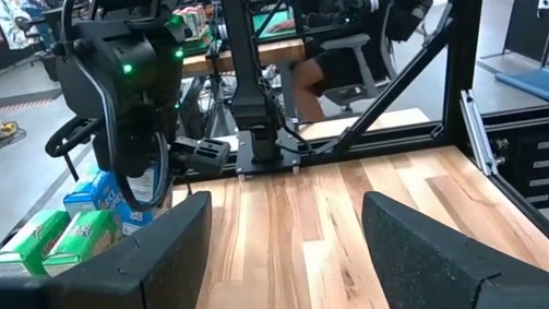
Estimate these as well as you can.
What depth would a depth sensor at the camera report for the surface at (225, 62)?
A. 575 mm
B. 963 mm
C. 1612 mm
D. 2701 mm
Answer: C
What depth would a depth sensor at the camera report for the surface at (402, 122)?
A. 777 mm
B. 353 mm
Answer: A
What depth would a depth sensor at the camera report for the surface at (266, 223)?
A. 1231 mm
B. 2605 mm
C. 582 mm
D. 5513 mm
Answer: C
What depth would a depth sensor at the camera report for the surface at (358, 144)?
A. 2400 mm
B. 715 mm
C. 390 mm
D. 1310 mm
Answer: B
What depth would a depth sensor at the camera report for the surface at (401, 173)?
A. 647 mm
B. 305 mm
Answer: A
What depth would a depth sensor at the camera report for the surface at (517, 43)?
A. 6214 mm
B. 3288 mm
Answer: B
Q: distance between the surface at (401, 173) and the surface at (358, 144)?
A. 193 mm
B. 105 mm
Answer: B
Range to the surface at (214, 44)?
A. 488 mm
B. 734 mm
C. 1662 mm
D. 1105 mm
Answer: C
